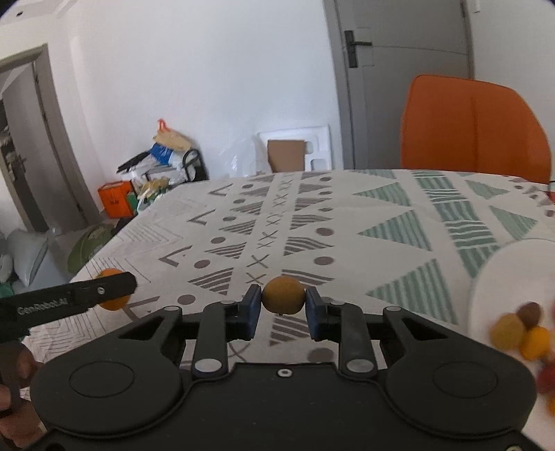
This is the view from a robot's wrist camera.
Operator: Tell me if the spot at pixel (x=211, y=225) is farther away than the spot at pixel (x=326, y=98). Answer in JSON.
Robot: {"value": false}
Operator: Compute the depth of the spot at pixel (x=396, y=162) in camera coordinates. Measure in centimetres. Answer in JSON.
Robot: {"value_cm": 149}
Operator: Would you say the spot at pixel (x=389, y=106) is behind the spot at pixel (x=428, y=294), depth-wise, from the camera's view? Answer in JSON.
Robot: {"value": true}
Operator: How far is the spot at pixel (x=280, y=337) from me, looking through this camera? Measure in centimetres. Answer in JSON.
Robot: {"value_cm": 18}
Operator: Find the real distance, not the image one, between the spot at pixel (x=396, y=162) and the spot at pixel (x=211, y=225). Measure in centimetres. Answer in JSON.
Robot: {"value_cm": 147}
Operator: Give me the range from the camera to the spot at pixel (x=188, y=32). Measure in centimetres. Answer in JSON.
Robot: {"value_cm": 126}
